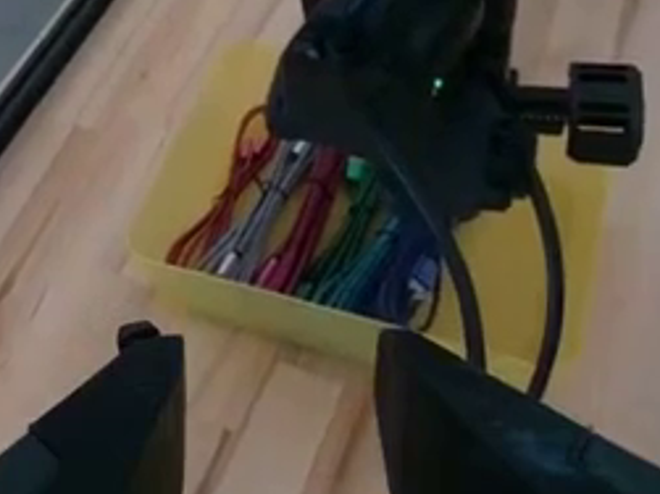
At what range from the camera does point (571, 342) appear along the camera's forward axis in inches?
20.68

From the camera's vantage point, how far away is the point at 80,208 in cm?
58.0

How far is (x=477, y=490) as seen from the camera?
0.258 ft

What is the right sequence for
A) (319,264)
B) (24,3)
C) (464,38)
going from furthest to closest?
(24,3)
(319,264)
(464,38)

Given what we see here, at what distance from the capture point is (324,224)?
1.856ft

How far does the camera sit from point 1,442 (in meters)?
0.487

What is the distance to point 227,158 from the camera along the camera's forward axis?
58.9cm

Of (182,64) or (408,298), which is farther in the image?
(182,64)

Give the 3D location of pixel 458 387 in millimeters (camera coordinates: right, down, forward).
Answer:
(13, 14, 89)

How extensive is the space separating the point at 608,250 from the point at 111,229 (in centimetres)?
32.4

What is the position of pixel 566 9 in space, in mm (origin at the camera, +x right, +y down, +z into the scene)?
(181, -186, 689)

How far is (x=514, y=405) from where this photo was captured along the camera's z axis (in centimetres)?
8.5

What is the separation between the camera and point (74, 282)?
1.794 ft

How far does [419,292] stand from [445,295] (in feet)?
0.056

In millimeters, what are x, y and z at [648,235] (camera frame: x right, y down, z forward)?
(199, -8, 571)

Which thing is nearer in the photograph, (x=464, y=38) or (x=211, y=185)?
(x=464, y=38)

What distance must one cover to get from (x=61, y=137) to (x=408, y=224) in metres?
0.266

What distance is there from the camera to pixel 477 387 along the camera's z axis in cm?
8.9

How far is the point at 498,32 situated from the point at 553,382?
22.5 centimetres

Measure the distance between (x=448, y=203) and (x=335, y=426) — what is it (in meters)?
0.172

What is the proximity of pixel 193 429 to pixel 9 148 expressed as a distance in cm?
26.8

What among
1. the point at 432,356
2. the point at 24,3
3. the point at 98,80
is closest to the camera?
the point at 432,356

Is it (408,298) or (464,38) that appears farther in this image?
(408,298)
